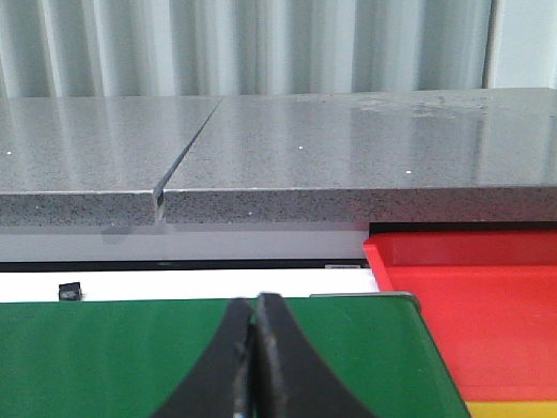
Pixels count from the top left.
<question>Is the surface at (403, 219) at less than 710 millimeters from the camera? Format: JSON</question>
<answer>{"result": true}</answer>
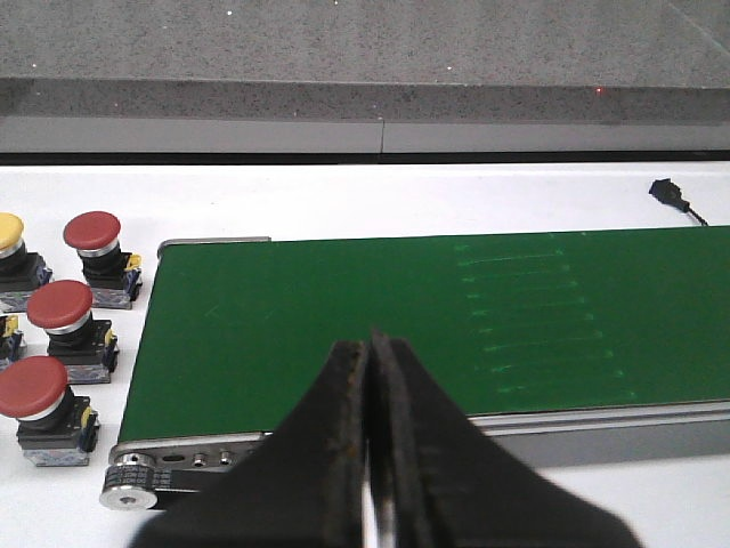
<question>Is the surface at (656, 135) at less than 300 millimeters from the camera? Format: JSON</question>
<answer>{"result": false}</answer>
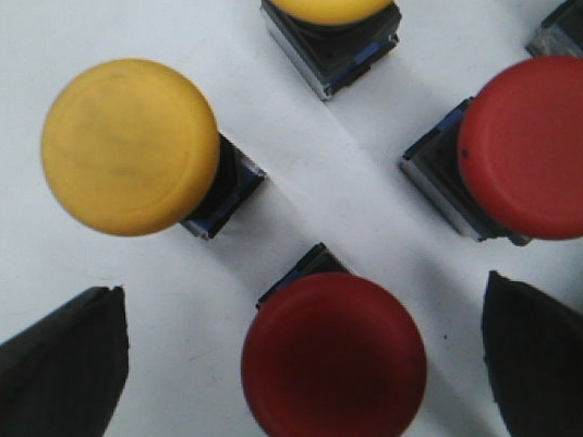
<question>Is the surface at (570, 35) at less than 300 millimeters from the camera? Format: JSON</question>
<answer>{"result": true}</answer>
